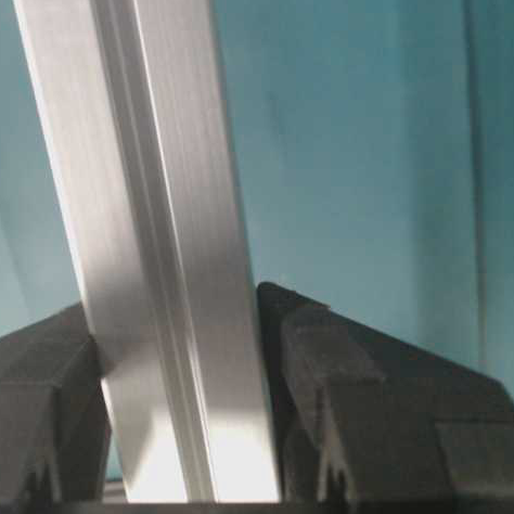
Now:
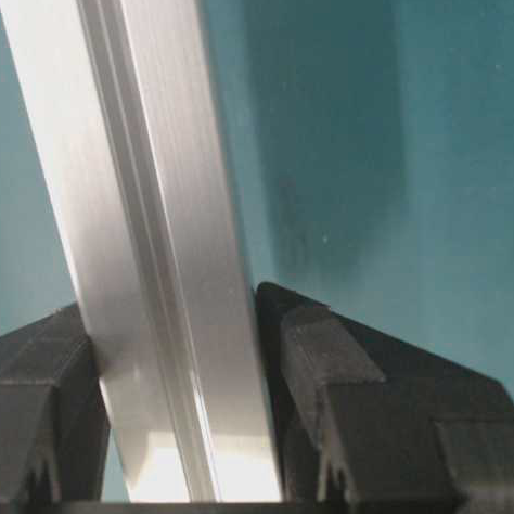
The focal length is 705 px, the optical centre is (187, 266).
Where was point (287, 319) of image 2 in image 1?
on the gripper
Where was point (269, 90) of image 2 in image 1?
[259, 33]
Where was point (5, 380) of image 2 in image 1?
on the gripper
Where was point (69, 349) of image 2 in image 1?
on the gripper
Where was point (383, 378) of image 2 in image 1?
on the gripper
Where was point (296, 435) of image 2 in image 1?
on the gripper
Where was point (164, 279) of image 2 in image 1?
moved
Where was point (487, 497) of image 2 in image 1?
on the gripper
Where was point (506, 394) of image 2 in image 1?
on the gripper
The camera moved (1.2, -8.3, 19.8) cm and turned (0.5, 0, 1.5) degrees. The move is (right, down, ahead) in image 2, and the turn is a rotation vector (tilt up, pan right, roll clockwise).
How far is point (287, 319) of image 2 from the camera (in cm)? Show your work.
In image 1: it moves with the camera, so can't triangulate
Depth by eye: about 12.2 cm
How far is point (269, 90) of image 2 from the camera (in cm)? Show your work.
In image 1: (259, 33)
Lens distortion: small
With the camera's turn undone = (259, 33) rotated by (-0.5, 0, -1.5) degrees = (253, 38)
Parallax in y = 38 - 90 = -52 px
Pixels from centre = 38 - 266 = -228 px
Depth = (focal length * move down - pixels from centre * move ahead) / parallax = (705 * (-8.3) - (-228) * 19.8) / (-52) = (-5851.5 - (-4514.4)) / (-52) = -1337.1 / (-52) = 25.7 cm
